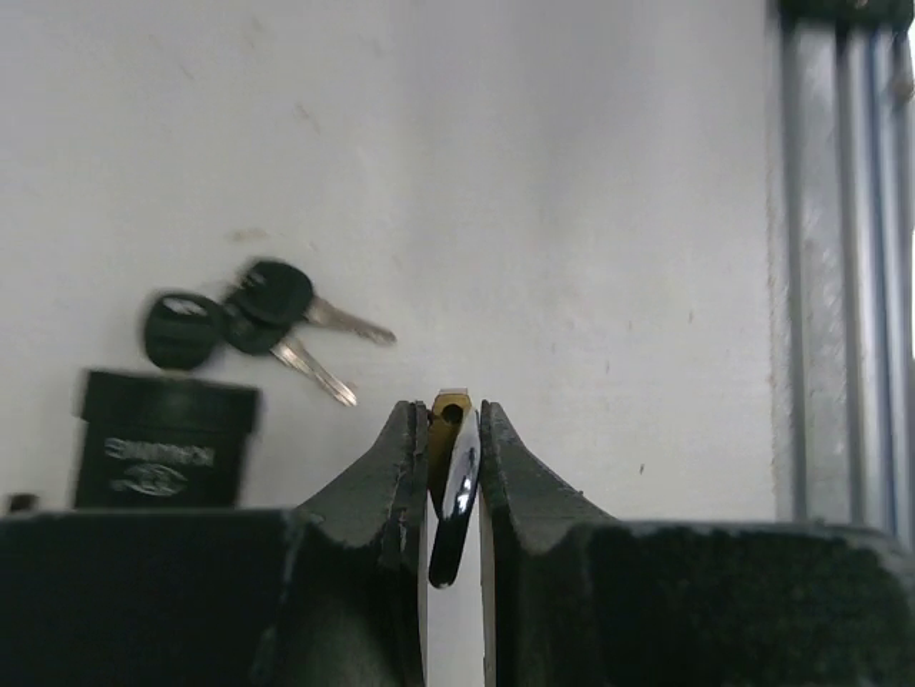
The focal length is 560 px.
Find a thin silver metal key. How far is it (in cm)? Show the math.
Pixel: (325, 315)
Endpoints: (307, 306), (387, 344)
Apparent size = √((387 - 307)² + (344 - 306)²) = 89 px
True size ≈ 3.5 cm
Distance from the camera = focal length · true size / apparent size = 560 · 3.5 / 89 = 22.0 cm
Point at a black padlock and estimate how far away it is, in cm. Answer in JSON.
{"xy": [166, 437], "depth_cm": 18.6}
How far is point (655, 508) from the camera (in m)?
0.238
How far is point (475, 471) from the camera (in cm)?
11.9
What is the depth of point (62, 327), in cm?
20.9
